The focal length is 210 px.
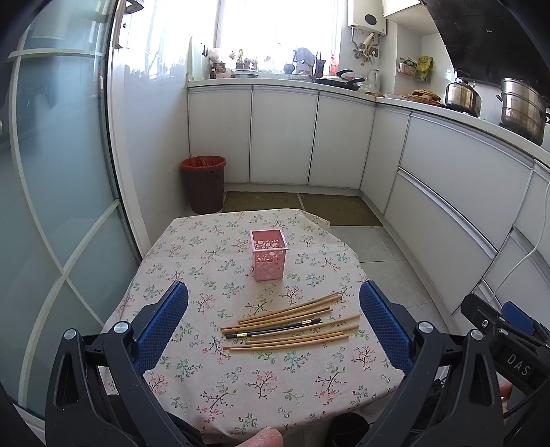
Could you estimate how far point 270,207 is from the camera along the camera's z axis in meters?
1.33

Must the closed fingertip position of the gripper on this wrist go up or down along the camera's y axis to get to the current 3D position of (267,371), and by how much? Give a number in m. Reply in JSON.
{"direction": "down", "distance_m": 0.228}

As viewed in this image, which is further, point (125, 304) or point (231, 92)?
point (231, 92)

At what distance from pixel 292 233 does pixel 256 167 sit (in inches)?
32.42

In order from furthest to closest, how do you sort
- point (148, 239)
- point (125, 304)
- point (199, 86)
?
point (199, 86)
point (148, 239)
point (125, 304)

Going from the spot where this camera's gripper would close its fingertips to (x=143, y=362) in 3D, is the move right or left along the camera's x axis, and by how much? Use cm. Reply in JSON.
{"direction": "left", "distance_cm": 5.2}

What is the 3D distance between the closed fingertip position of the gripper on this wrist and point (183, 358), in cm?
32.9

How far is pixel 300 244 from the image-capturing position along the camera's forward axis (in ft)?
2.08

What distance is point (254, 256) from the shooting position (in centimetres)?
45.9

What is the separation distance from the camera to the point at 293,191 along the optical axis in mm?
1498

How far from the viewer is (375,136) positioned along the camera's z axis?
3.939ft

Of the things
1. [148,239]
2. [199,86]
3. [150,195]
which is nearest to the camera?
[148,239]

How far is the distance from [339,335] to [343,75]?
1632 millimetres

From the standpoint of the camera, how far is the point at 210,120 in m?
1.16

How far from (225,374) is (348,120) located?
1.42m

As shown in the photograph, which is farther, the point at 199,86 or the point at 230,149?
the point at 230,149

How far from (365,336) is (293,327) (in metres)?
0.16

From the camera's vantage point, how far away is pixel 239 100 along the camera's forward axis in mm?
1103

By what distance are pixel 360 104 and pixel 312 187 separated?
2.230 feet

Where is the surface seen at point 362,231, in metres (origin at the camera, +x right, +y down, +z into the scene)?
(0.512, 0.037, 1.180)

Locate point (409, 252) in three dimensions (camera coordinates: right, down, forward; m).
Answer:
(0.703, 0.143, 0.949)

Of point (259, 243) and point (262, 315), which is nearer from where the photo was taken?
point (262, 315)

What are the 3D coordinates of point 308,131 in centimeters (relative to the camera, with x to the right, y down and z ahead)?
(20.9, -59.4, 123.8)

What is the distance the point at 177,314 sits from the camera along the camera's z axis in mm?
95

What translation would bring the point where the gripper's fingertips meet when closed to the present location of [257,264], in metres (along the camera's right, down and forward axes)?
(-0.039, 0.054, 0.341)

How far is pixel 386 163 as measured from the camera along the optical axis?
1113mm

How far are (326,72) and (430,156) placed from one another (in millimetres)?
1282
